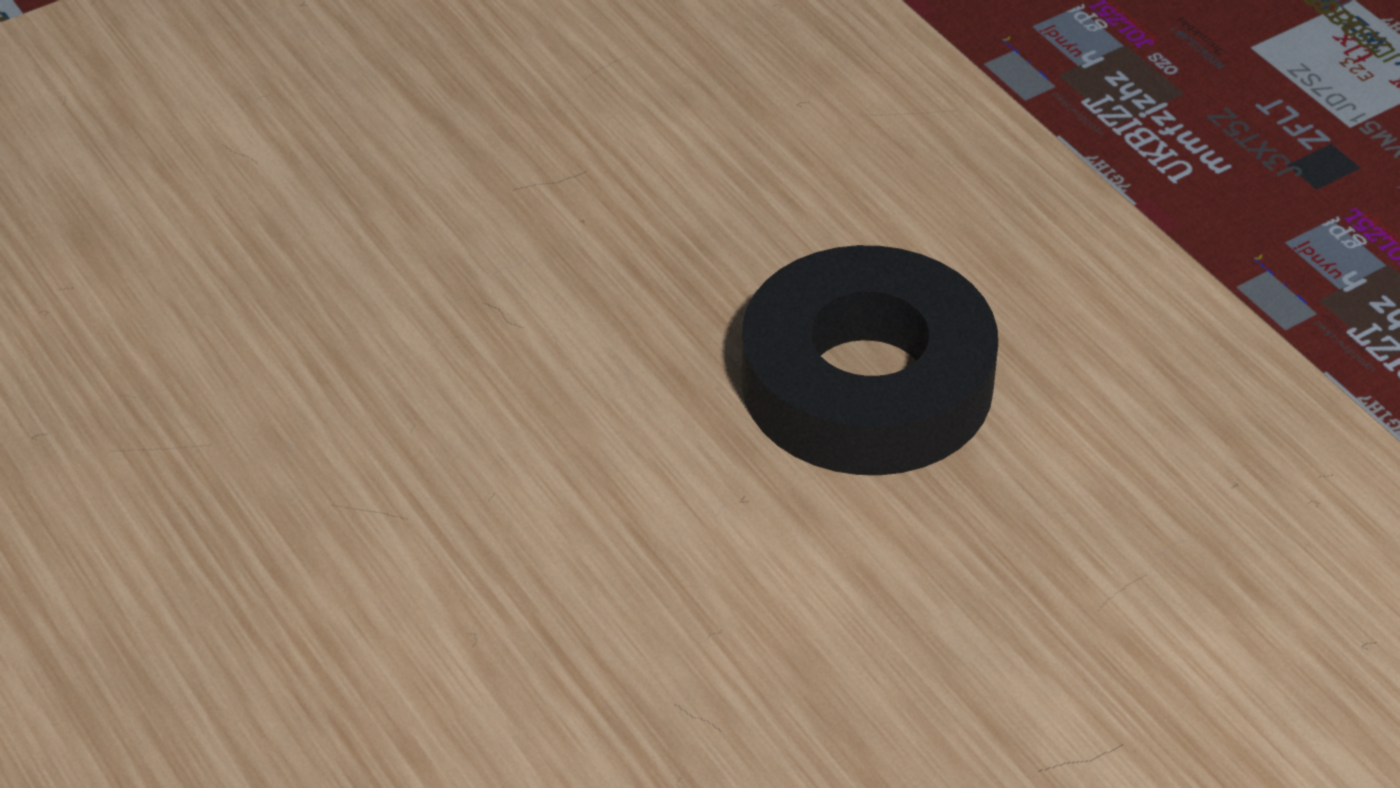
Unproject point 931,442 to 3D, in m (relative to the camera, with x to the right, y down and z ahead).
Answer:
(0.061, 0.013, 0.730)

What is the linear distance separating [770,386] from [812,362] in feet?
0.047

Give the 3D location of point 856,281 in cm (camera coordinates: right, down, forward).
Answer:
(4.3, -3.1, 75.8)

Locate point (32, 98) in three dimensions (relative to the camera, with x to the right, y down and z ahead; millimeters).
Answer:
(-204, -90, 842)

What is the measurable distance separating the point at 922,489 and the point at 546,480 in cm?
10.0

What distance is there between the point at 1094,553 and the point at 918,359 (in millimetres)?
70

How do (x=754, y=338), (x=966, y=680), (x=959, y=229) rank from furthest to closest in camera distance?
1. (x=959, y=229)
2. (x=754, y=338)
3. (x=966, y=680)

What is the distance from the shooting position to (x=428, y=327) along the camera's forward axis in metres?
0.774

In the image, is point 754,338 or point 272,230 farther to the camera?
point 272,230

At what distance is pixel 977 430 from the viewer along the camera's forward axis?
0.745m

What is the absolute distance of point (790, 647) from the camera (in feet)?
2.278

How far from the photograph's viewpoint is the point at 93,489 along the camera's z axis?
0.732m

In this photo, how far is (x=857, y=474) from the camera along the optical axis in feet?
2.409

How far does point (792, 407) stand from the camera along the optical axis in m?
0.726

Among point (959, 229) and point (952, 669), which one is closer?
point (952, 669)

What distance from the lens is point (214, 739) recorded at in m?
0.675

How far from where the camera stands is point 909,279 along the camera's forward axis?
759 mm

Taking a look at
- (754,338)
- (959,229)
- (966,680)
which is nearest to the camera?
(966,680)

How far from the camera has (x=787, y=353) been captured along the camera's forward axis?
2.425 ft

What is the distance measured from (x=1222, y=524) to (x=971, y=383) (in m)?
0.075

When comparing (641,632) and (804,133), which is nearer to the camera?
(641,632)

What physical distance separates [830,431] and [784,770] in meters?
0.100

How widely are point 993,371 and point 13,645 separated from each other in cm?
26.5
